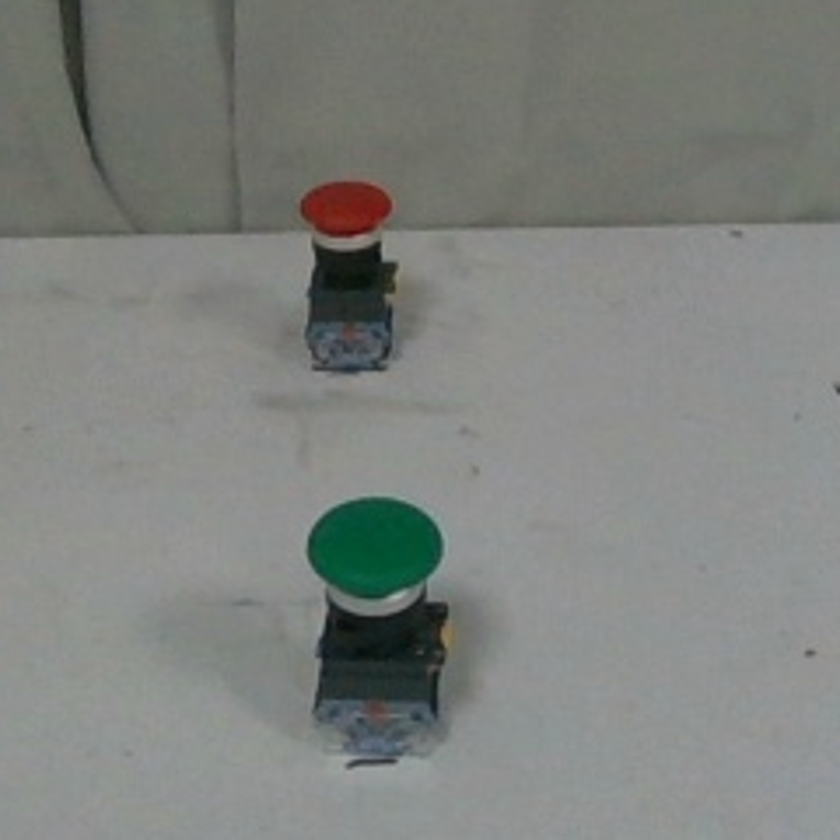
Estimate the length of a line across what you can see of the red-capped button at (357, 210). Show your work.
True size ≈ 3.5 cm
Endpoints: (302, 210), (390, 210)
Size in pixels = 390 - 302 = 88 px
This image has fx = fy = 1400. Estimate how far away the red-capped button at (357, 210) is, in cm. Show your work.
Depth = focal length × true size / size in pixels = 1400 × 3.5 / 88 = 55.7 cm
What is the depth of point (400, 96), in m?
0.651
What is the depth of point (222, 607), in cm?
47.7
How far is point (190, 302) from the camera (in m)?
0.649
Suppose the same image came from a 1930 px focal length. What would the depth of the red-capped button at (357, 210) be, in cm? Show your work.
Depth = focal length × true size / size in pixels = 1930 × 3.5 / 88 = 76.8 cm
